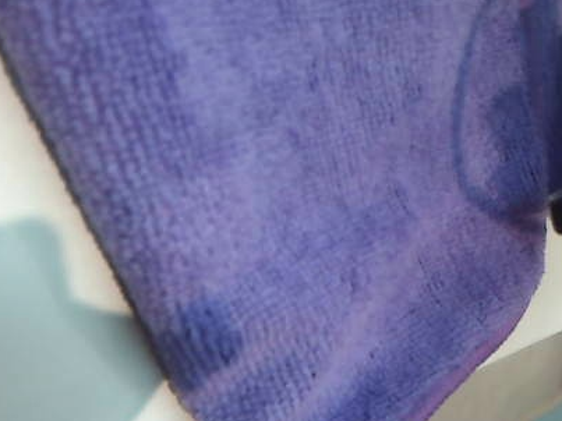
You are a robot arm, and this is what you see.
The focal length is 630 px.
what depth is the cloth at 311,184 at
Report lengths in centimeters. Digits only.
14.4
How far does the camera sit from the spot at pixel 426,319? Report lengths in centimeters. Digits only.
17.3
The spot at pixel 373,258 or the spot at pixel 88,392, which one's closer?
spot at pixel 88,392
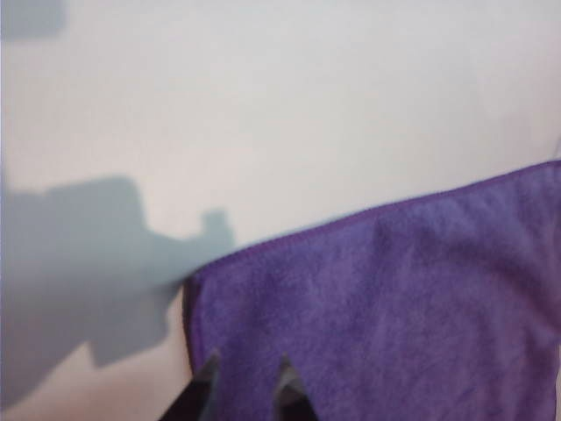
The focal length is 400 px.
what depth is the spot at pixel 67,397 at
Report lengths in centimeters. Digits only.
13.9
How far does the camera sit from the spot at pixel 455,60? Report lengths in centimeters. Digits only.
21.5
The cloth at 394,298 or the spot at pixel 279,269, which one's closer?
spot at pixel 279,269
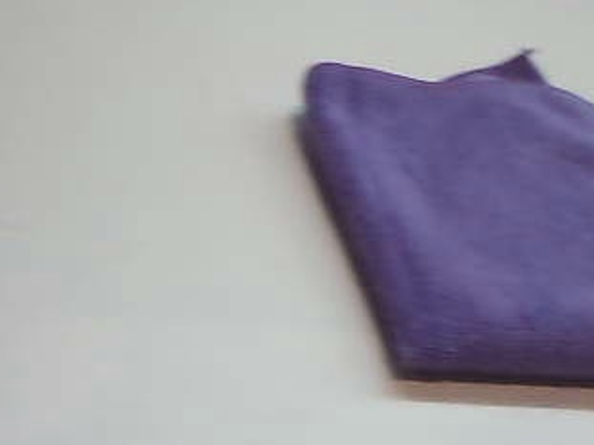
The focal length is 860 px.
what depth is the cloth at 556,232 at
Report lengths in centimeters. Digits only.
32.0
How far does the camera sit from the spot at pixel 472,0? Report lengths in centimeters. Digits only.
48.6
